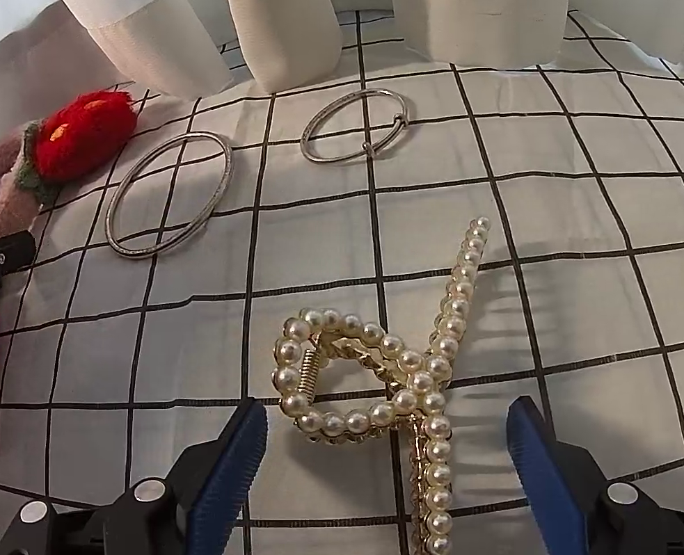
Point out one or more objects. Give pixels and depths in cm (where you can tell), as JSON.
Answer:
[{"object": "pearl hair clip", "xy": [385, 389]}, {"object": "checked cloth", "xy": [663, 318], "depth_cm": 11.7}]

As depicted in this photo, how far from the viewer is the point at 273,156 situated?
0.614 ft

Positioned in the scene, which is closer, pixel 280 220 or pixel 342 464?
pixel 342 464

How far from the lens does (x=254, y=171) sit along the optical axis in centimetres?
18.4

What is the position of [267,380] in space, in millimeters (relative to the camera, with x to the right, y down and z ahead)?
(-25, 33, 136)

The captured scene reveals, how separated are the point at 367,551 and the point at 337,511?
0.049ft

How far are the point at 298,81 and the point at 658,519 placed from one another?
0.754 feet

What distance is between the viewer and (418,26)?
19.2 centimetres

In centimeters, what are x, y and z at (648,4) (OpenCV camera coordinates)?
(16.9, -16.4, 16.1)

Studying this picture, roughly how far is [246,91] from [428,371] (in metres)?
0.187

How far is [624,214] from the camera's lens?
0.460 feet

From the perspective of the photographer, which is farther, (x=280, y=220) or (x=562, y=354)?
(x=280, y=220)

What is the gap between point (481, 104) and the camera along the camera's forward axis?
7.15 inches

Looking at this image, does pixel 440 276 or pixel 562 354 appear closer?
pixel 562 354

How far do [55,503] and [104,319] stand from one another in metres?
0.081

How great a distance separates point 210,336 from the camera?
147 millimetres

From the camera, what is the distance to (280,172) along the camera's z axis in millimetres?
181

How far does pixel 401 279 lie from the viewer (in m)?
0.144
